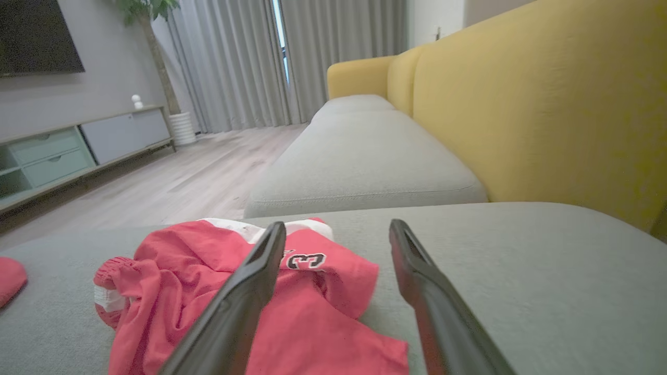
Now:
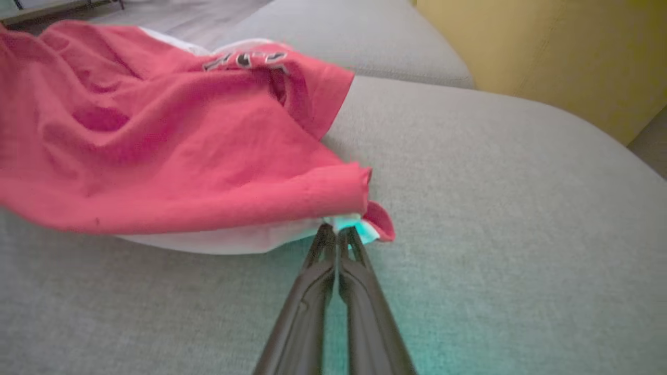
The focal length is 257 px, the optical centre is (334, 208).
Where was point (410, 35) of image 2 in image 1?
[415, 153]
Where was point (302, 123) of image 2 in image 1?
[342, 310]
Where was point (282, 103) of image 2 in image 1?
[324, 295]
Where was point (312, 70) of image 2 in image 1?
[346, 271]
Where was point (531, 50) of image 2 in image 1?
[527, 156]
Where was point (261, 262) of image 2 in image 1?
out of view
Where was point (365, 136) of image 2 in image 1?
[394, 293]
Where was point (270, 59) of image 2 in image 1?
[313, 265]
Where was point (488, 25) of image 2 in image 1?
[481, 136]
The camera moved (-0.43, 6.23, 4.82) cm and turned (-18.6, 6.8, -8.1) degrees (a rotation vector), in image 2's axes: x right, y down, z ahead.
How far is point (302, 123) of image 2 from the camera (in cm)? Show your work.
In image 1: (342, 310)
Lens distortion: small
With the camera's turn undone = (342, 310) rotated by (18.6, -6.8, 8.1) degrees = (304, 220)
Disparity in y = 220 - 123 = 97 px
Pixels from centre = 220 - 208 = 12 px
Depth = (focal length × move down - pixels from centre × move ahead) / disparity = (257 × 6.23 - 12 × 4.82) / 97 = (1601.11 - 57.84) / 97 = 1543.27 / 97 = 15.9 cm
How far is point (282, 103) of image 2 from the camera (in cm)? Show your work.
In image 1: (324, 295)
Lens distortion: small
With the camera's turn undone = (324, 295) rotated by (18.6, -6.8, 8.1) degrees = (288, 205)
Disparity in y = 205 - 103 = 102 px
Pixels from centre = 205 - 208 = -3 px
Depth = (focal length × move down - pixels from centre × move ahead) / disparity = (257 × 6.23 - (-3) × 4.82) / 102 = (1601.11 - (-14.46)) / 102 = 1615.57 / 102 = 15.8 cm
